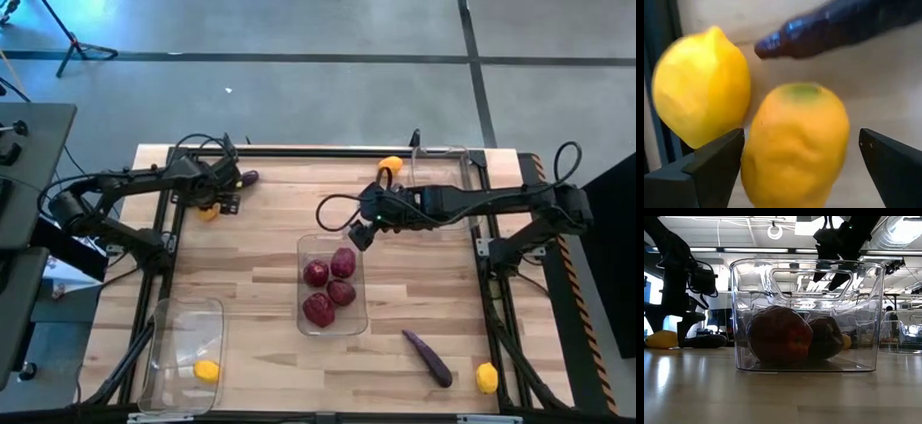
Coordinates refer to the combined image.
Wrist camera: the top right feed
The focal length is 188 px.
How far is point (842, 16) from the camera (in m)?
0.093
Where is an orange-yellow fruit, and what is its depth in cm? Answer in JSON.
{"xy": [794, 153], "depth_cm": 8.0}
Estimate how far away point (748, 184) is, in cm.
8.9
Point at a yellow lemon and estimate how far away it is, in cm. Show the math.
Location: (702, 86)
Opposite edges: (656, 110), (747, 63)
Apparent span = sqrt((747 - 656)**2 + (110 - 63)**2) = 102 px
True span ~ 5.6 cm
Distance from the camera = focal length * true span / apparent span = 188 * 5.6 / 102 = 10.3 cm
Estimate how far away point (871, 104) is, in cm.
12.1
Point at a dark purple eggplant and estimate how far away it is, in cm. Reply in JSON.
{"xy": [843, 26], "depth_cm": 9.6}
